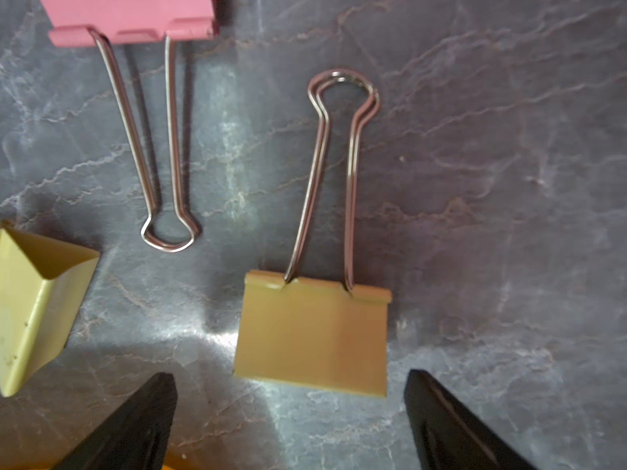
If the yellow binder clip seen at column 313, row 325 should be pushed away from the pink binder clip seen at column 89, row 22, do the fingers go on its left or right side in the camera image? Answer in JSON.
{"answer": "left"}
Which way should the pink binder clip seen at column 89, row 22 slide to get farther from the centre of the photo, left or right? Answer in JSON.
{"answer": "left"}
